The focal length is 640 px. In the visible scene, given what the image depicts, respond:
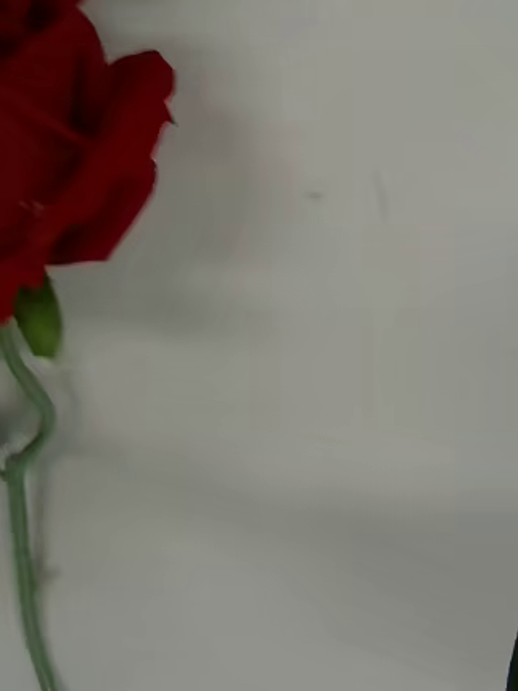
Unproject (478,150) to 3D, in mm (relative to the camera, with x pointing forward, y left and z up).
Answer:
(163, -55, 49)

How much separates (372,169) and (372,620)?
164mm

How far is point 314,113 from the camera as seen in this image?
0.16 metres

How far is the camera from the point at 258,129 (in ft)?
0.53

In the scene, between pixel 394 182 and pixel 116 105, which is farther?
pixel 394 182

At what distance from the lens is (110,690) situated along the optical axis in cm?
26.3

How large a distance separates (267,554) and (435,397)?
8.3 cm

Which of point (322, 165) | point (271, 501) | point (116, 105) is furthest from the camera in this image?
point (271, 501)

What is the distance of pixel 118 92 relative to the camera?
12.7cm

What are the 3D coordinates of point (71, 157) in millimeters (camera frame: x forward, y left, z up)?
(121, 37, 37)

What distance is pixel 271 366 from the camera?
0.631ft

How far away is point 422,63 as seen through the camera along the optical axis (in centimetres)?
15.4

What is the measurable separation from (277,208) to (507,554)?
142mm

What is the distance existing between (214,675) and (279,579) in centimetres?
6.0

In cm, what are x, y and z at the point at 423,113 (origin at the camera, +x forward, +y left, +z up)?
(15.9, -4.1, 5.8)

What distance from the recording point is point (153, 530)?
22.3 cm

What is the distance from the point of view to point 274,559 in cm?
22.6

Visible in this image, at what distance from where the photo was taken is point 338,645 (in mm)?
244

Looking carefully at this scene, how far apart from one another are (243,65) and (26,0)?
55mm

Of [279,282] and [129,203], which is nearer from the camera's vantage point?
[129,203]

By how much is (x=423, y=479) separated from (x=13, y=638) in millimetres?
177

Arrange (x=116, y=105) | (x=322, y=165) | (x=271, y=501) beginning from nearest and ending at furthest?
(x=116, y=105) → (x=322, y=165) → (x=271, y=501)

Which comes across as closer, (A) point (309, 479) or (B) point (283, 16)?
(B) point (283, 16)
